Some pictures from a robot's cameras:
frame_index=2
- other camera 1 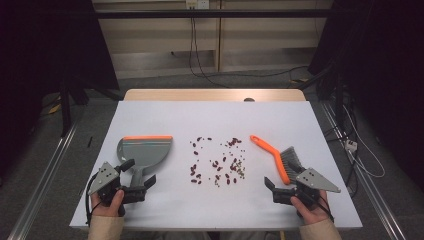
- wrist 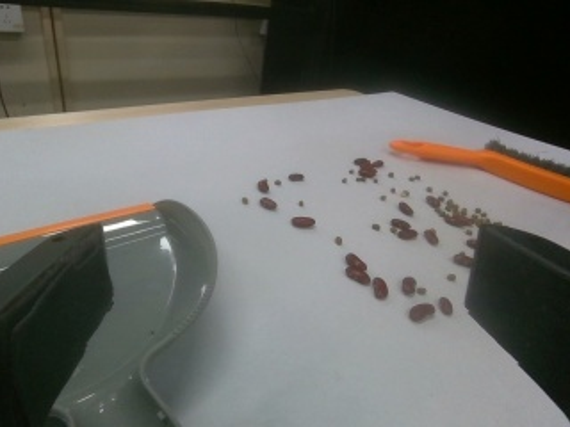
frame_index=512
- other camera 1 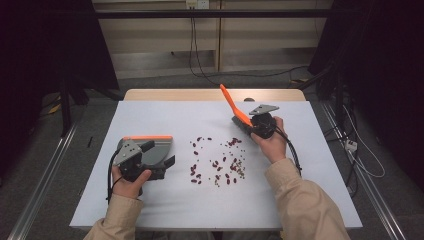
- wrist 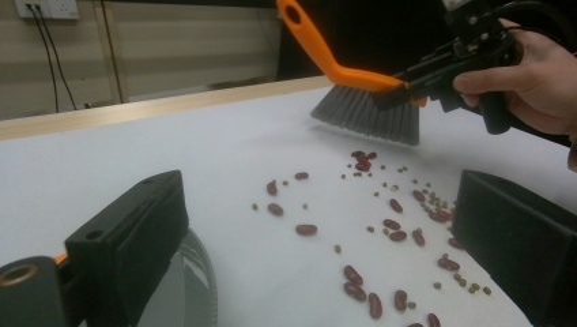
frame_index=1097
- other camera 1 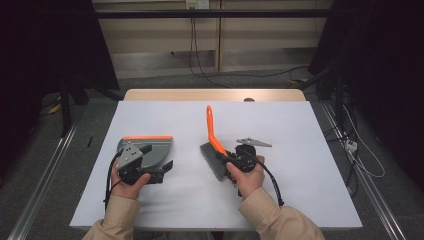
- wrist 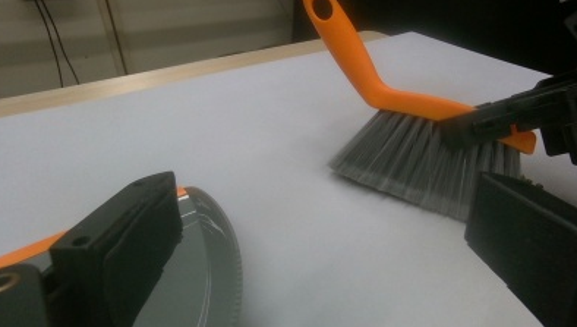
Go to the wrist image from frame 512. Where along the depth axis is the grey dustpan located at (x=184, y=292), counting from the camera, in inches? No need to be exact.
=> 7 inches.
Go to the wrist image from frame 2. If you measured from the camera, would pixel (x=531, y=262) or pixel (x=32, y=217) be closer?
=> Pixel (x=531, y=262).
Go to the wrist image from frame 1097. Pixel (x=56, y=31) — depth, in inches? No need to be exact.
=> 44 inches.
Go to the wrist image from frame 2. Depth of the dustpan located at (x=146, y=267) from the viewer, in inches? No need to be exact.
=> 9 inches.
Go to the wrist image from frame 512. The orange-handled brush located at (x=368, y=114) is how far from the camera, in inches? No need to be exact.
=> 16 inches.
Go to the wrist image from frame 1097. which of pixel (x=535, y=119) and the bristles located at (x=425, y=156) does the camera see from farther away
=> The bristles located at (x=425, y=156).
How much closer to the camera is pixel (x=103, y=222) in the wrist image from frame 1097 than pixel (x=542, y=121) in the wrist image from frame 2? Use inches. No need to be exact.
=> 30 inches.
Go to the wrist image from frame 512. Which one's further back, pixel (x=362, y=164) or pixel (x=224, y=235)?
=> Pixel (x=362, y=164).
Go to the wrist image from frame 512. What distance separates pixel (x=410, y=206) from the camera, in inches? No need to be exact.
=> 11 inches.
